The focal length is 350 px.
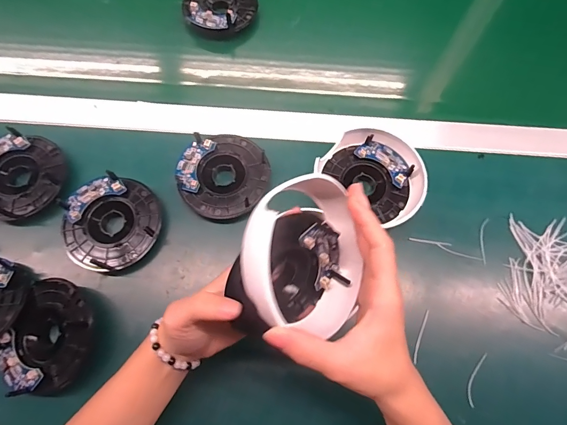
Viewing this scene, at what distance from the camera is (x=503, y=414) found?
334 millimetres

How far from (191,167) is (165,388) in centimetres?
22.0

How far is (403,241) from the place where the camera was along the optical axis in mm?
391

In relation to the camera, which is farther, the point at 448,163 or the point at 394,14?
the point at 394,14

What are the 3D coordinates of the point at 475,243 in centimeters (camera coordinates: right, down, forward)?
(21.2, 3.4, 39.0)

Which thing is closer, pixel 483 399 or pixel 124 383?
pixel 124 383

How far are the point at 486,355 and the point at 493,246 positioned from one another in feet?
0.377

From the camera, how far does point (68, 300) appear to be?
0.332 metres

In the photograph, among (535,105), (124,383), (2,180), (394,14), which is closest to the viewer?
(124,383)

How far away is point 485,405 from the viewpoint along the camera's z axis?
337mm

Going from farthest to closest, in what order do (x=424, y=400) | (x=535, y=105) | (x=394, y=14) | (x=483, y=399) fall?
1. (x=394, y=14)
2. (x=535, y=105)
3. (x=483, y=399)
4. (x=424, y=400)

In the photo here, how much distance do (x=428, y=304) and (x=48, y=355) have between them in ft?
1.240

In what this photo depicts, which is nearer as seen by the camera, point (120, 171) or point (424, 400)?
point (424, 400)

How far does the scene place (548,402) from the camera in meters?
0.342

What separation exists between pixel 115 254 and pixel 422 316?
0.325 metres

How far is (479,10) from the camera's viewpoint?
2.632 feet

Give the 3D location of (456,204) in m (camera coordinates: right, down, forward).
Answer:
(0.198, -0.009, 0.405)

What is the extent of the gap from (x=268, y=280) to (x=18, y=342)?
11.29 inches

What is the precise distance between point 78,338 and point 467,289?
0.389 m

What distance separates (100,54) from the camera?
1.624ft

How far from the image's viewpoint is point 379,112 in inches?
18.83

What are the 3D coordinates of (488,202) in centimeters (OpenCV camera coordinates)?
(23.6, -1.2, 40.8)

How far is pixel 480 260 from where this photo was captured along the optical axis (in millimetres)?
384
